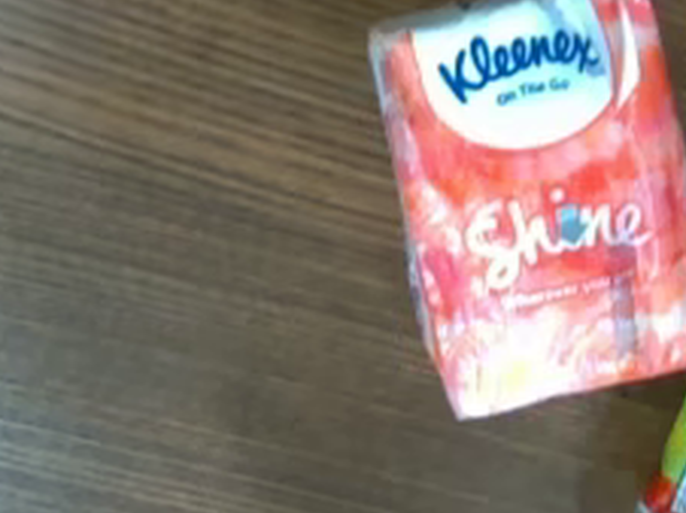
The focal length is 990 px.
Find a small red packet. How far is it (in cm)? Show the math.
Pixel: (569, 302)
Edge pixels: (404, 221), (685, 157)
Size in pixels = sqrt((685 - 404)**2 + (221 - 157)**2) = 288 px
Physical size ~ 5.1 cm
Depth = focal length * physical size / size in pixels = 990 * 5.1 / 288 = 17.5 cm
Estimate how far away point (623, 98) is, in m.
0.172
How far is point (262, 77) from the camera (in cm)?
20.3
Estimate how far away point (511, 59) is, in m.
0.171
